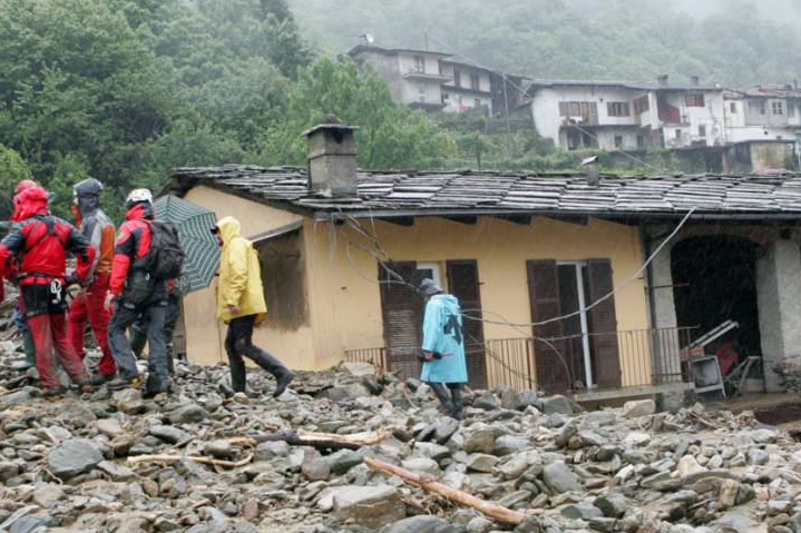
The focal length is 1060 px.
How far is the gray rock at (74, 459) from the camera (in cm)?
741.4
